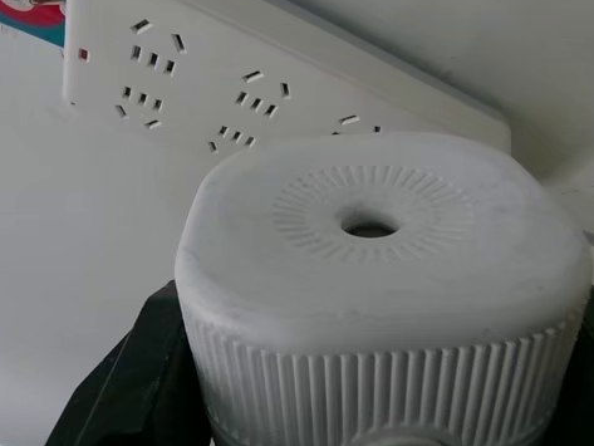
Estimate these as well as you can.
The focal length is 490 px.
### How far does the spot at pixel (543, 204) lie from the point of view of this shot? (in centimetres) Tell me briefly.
In this image, the depth of the spot at pixel (543, 204) is roughly 7 centimetres.

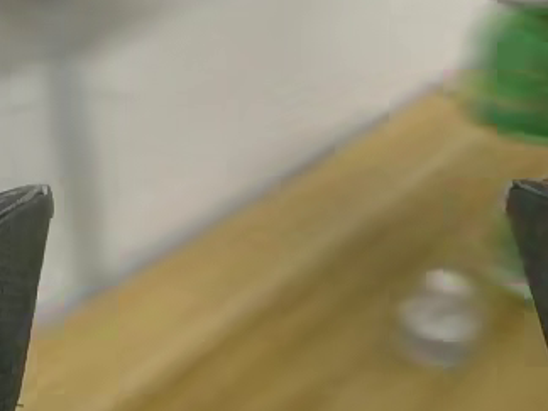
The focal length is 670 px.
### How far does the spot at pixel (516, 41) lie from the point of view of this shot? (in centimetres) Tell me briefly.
In this image, the depth of the spot at pixel (516, 41) is roughly 20 centimetres.

